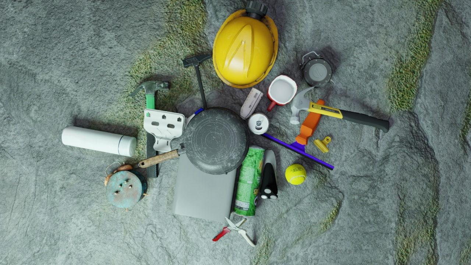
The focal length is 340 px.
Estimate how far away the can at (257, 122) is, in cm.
103.7
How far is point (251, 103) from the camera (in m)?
1.060
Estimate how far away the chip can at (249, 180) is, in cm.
107.4
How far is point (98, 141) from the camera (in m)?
1.071
